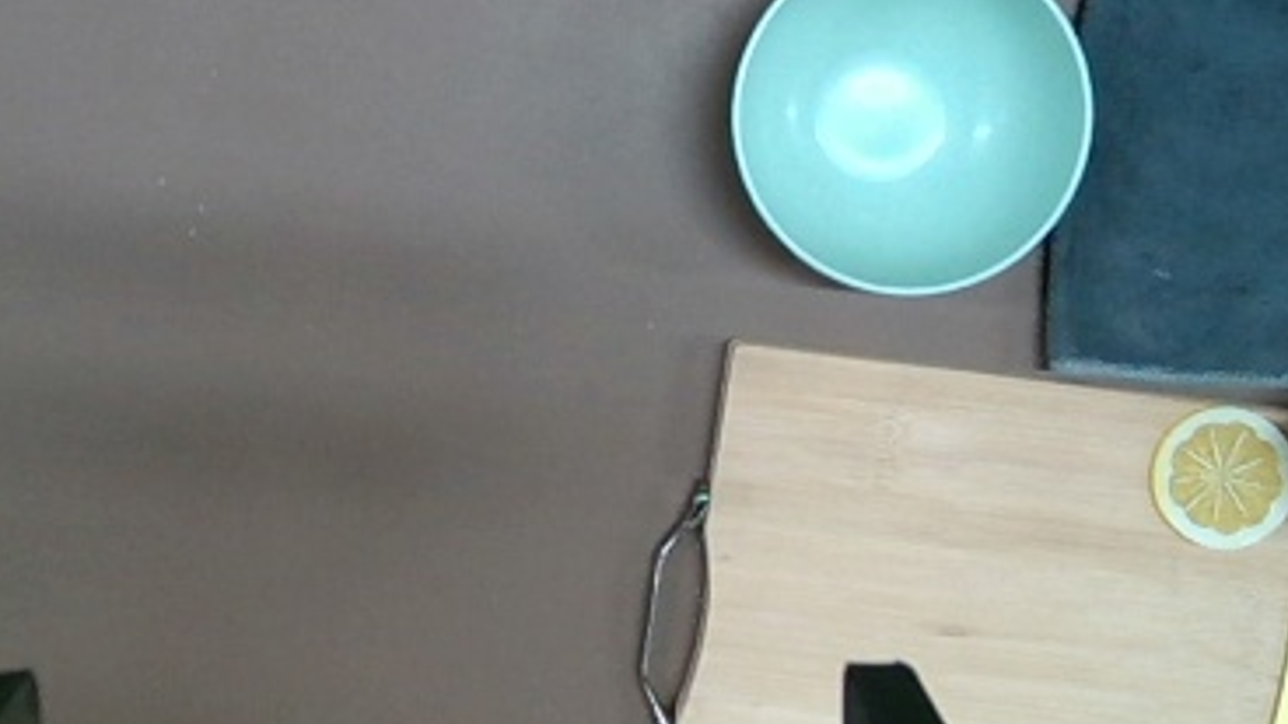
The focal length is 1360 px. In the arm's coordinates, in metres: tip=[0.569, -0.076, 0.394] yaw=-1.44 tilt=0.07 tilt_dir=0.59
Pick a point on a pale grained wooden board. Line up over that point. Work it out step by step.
Pale grained wooden board: pixel (953, 522)
Going straight down, the gripper lands at: (532, 290)
Gap right in the picture ≈ 0.170 m
Gap up in the picture ≈ -0.095 m
Picture right, in the arm's axes = (cos(yaw), sin(yaw)) = (cos(-1.44), sin(-1.44)) = (0.130, -0.991)
Picture up, in the arm's axes = (-sin(yaw), cos(yaw)) = (0.991, 0.130)
Move = gap right × picture right + gap up × picture up = 0.170 × (0.130, -0.991) + (-0.095) × (0.991, 0.130) = (-0.072, -0.181) m
Target = tip + move = (0.569, -0.076) + (-0.072, -0.181) = (0.497, -0.257) m
Distance to move = √((-0.072)² + (-0.181)²) = 0.195 m
Lined up before the move (within 0.02 m)? 0.195 ≥ 0.02, so no
